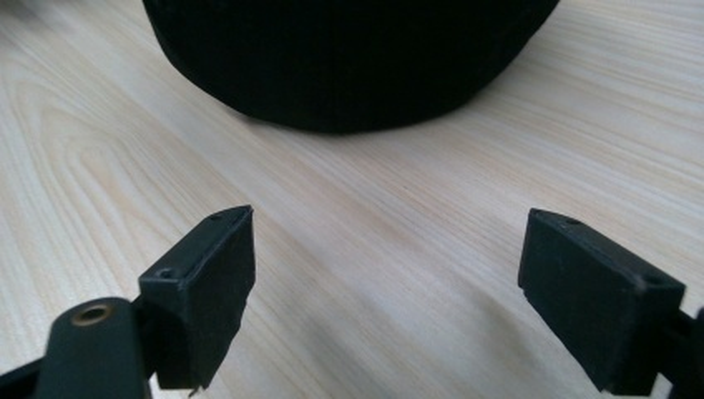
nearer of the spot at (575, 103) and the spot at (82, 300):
The spot at (82, 300).
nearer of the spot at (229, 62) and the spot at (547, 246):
The spot at (547, 246).
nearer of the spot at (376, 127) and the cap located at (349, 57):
The cap located at (349, 57).
